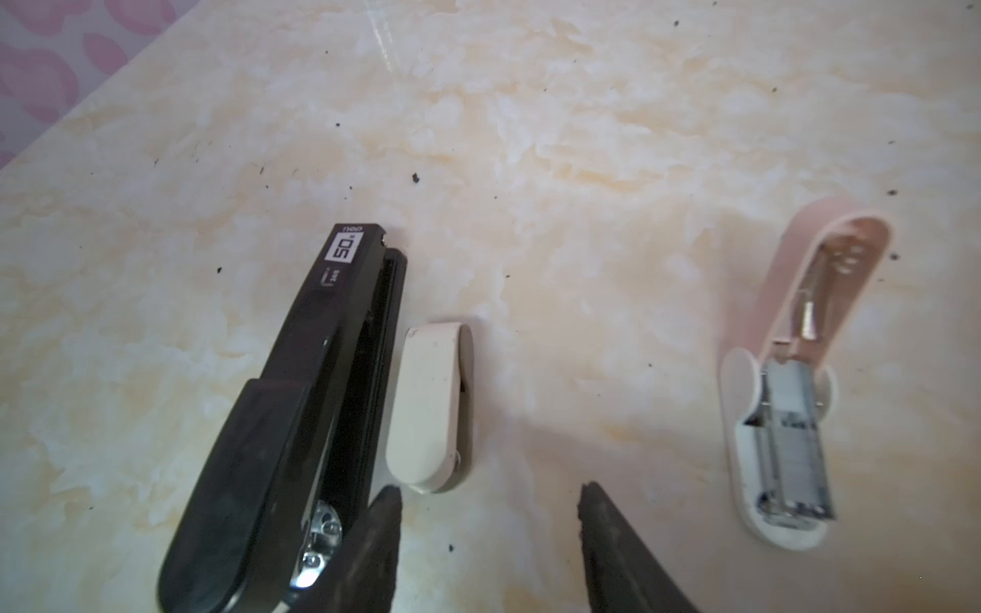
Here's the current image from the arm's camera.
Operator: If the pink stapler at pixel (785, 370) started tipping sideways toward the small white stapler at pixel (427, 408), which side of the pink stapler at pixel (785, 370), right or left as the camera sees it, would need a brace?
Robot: Left.
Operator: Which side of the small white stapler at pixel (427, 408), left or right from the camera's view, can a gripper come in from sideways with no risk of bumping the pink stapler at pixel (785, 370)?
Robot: Left.
